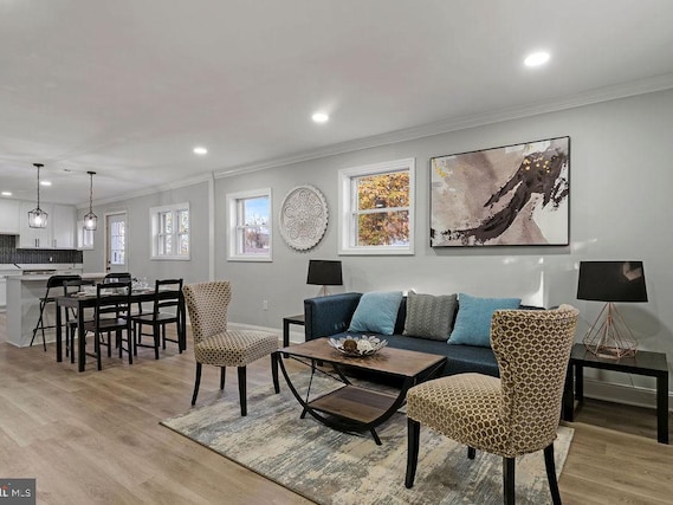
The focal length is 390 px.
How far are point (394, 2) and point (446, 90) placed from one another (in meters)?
1.28

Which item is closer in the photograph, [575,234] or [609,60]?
[609,60]

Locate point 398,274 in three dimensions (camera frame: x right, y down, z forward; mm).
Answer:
(684, 249, 4390)

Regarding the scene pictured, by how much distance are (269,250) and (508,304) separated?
3404 mm

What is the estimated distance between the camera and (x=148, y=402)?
10.5 feet

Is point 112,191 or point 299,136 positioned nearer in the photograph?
point 299,136

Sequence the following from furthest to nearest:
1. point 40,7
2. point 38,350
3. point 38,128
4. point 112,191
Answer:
point 112,191, point 38,350, point 38,128, point 40,7

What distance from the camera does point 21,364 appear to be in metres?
4.28

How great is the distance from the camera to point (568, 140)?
3398 mm

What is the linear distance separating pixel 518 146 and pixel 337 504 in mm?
3245

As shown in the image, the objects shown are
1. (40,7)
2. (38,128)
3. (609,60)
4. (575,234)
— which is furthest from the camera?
(38,128)

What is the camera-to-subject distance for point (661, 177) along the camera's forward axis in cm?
305

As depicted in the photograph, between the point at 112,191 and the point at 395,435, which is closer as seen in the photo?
the point at 395,435

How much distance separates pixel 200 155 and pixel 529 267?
4.24 m

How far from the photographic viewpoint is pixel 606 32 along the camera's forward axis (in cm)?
243

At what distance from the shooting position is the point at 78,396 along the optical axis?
3.32m

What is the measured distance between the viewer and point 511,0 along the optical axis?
83.1 inches

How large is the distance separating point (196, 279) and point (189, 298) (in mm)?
3693

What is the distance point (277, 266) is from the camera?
550cm

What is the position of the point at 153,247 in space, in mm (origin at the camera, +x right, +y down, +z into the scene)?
(-3484, -92, 7444)

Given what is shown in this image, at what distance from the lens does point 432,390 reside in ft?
6.55

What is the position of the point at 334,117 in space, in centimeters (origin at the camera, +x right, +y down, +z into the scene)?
(-2, -133, 389)

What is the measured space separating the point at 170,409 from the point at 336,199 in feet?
9.57
